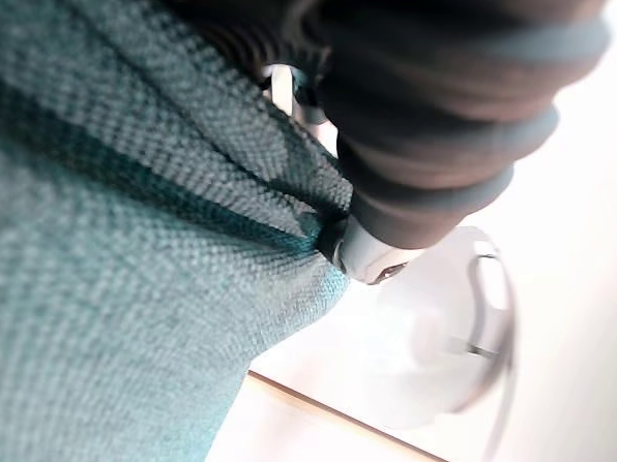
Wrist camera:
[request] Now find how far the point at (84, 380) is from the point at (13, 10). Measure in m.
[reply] 0.077 m
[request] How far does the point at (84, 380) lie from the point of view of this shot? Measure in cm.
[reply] 7.6 cm
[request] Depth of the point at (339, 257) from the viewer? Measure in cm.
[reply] 9.0 cm
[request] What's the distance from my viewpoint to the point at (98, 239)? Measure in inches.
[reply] 2.7 in
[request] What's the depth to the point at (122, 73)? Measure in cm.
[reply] 6.2 cm
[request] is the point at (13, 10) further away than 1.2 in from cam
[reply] yes
